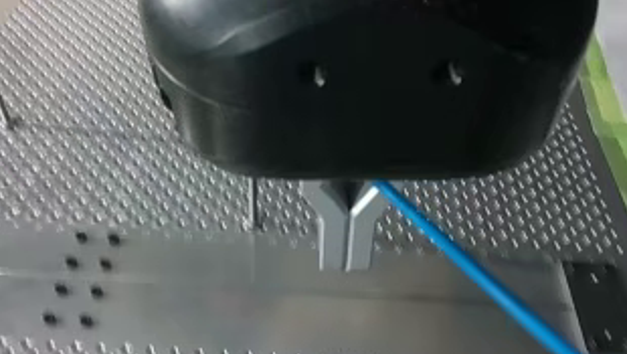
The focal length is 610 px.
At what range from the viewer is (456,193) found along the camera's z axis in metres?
0.634

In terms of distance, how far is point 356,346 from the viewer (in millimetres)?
501

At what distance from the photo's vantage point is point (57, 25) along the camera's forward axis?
0.810m

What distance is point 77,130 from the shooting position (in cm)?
67.0

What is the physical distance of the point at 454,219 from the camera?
608 mm

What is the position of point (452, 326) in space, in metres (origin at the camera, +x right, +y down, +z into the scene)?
(0.118, 0.128, 0.521)

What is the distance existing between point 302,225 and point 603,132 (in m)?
0.375

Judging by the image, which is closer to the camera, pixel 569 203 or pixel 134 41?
pixel 569 203

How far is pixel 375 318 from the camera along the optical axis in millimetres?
522

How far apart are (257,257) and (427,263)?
6.18 inches

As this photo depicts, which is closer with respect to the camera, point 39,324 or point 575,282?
point 39,324

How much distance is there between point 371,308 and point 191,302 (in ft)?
0.511

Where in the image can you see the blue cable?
[510,310]

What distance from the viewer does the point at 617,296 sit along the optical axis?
55.0 centimetres

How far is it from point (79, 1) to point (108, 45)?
0.397 feet

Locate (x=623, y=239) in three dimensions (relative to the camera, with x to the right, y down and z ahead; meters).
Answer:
(0.300, 0.061, 0.603)

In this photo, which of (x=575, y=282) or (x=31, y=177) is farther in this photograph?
(x=31, y=177)

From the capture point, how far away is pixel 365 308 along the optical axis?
528 mm
